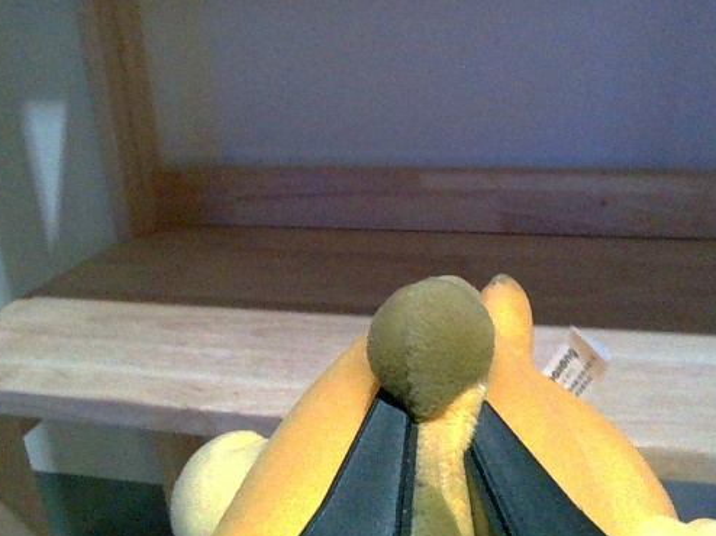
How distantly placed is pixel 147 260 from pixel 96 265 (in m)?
0.041

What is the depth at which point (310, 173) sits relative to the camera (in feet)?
1.763

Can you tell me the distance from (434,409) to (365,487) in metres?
0.019

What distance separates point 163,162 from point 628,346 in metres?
0.462

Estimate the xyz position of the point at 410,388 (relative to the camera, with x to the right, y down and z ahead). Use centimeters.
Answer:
(0.8, 1.8, 8.5)

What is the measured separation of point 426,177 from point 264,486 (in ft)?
1.441

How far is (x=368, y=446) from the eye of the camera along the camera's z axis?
0.249 ft

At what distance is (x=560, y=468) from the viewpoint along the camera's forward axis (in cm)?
9.5

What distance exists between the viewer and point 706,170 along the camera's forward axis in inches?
19.35

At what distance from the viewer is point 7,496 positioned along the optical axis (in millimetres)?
395

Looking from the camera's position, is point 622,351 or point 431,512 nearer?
point 431,512

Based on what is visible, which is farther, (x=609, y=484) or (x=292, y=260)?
(x=292, y=260)

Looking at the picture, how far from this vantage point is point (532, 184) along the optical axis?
497 mm

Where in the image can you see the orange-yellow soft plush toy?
[561,452]

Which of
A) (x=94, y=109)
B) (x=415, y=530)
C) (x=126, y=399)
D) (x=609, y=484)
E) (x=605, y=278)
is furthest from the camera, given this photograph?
(x=94, y=109)

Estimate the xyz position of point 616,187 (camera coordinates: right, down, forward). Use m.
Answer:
(0.221, -0.069, 0.483)

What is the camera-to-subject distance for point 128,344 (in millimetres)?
355

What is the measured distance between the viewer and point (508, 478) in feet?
0.234
